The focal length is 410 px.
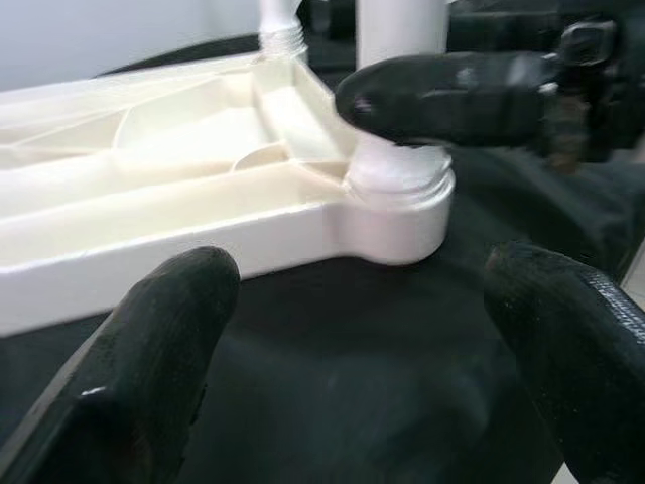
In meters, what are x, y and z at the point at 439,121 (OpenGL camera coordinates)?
(0.034, 0.037, -0.123)

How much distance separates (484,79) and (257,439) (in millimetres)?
134

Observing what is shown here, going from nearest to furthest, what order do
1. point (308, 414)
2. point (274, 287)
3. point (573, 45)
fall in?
1. point (573, 45)
2. point (308, 414)
3. point (274, 287)

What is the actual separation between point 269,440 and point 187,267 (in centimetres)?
8.4

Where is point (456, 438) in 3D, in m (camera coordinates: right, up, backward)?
(0.043, -0.065, -0.139)

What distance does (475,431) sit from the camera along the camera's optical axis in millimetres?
141

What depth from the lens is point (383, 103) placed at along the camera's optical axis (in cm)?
12.5

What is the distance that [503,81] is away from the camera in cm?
11.4

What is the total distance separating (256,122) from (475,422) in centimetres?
24.8

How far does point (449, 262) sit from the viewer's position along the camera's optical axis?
0.202 metres

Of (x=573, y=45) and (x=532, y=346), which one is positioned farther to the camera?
(x=573, y=45)

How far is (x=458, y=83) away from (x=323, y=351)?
0.362 feet

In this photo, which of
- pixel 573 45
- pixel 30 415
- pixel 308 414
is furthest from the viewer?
pixel 308 414

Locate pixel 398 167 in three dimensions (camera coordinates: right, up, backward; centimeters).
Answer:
(2.7, 2.9, -15.6)

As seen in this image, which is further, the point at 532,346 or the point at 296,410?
the point at 296,410

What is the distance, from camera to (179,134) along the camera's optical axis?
306 millimetres

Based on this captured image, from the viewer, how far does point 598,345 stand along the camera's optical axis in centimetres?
6.2

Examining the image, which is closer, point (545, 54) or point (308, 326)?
point (545, 54)

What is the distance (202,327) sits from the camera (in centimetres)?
7.7

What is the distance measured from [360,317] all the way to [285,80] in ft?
0.825

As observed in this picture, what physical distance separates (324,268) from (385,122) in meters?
0.090

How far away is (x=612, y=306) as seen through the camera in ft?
0.209

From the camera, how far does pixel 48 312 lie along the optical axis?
0.168m
